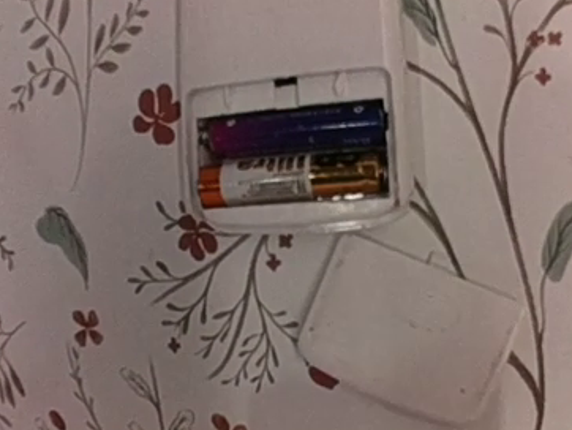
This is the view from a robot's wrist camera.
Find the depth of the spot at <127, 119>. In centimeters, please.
approx. 15.1 cm
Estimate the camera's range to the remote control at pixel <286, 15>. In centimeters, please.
approx. 11.8 cm
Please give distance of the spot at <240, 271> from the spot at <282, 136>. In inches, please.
approx. 1.5 in
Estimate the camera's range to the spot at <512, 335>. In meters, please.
approx. 0.120 m
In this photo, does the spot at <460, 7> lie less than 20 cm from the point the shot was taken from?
yep
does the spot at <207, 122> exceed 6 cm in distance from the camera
yep
